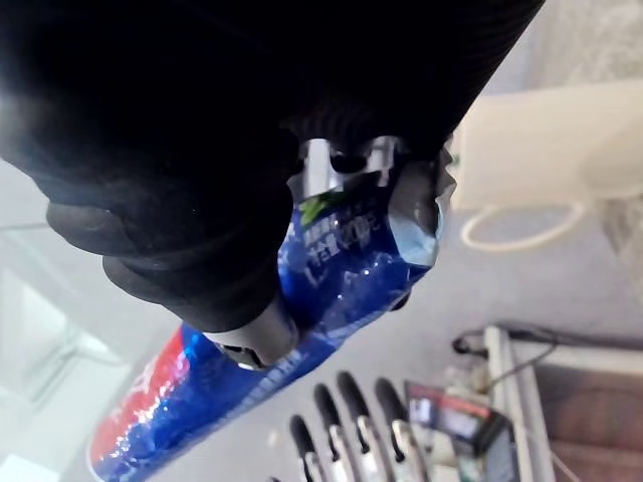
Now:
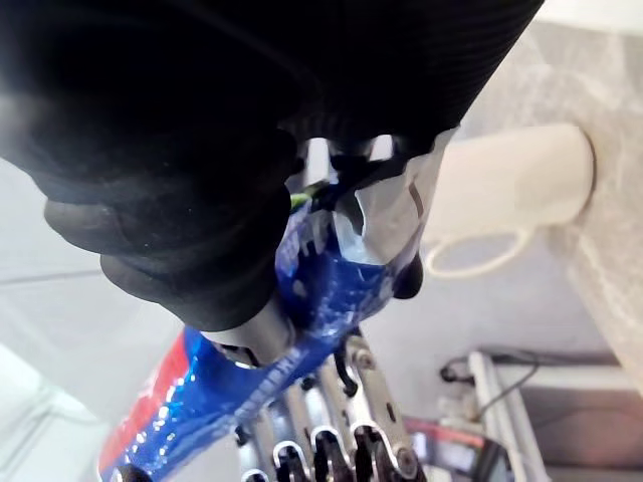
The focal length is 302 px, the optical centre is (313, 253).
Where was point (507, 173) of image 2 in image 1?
[568, 137]
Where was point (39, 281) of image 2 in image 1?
hidden
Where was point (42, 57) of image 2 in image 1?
on the gripper
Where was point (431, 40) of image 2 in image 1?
on the gripper
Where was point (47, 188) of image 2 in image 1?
on the gripper
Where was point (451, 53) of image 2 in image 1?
on the gripper
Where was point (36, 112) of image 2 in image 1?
on the gripper
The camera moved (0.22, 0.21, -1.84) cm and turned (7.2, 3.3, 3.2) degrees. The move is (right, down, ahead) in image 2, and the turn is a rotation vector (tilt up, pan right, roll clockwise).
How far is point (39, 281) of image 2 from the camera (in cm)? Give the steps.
Same point in image 1: hidden, so can't triangulate
Depth ~ 79.9 cm
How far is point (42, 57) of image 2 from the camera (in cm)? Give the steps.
Same point in image 1: it moves with the camera, so can't triangulate
Depth ~ 3.8 cm
